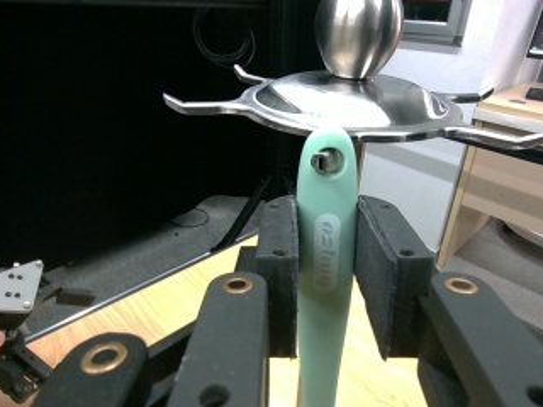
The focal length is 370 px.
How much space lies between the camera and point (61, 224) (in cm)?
140.4

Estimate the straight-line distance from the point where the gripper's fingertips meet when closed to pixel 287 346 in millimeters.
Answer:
40

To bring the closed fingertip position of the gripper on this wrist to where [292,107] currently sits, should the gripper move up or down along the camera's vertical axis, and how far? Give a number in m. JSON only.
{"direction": "up", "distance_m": 0.041}

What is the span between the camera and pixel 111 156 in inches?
56.34

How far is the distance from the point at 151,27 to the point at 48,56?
36.0cm

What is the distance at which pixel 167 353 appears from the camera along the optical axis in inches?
2.57

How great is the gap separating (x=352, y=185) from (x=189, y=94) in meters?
1.568

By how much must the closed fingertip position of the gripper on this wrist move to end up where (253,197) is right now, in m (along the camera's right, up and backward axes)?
(-0.094, 0.036, -1.594)

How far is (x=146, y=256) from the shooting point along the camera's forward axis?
1626 millimetres

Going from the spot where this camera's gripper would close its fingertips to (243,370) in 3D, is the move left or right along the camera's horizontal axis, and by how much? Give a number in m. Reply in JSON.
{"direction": "left", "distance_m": 0.020}

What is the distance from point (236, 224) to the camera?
66.54 inches

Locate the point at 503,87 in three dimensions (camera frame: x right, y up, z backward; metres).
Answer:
(0.917, 0.460, -1.394)

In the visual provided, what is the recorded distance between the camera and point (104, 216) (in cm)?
151.5

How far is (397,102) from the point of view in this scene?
12.3 cm

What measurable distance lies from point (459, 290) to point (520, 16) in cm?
156.3

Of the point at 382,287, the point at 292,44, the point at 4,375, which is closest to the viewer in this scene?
the point at 382,287

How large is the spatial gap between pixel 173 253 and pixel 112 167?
1.469ft

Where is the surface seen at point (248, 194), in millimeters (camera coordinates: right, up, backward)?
(-120, 51, -2022)

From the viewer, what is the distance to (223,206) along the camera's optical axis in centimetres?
200.7

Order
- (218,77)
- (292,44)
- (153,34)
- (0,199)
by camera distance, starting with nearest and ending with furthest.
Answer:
(0,199), (153,34), (292,44), (218,77)

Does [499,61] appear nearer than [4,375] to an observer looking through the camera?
No

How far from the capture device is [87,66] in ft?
4.084

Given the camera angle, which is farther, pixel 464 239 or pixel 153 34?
pixel 464 239

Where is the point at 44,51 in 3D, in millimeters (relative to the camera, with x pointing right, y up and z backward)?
(-682, 459, -1148)

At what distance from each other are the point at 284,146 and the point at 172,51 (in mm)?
580

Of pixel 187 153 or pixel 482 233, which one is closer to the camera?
pixel 187 153

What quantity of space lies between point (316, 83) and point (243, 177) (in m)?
1.830
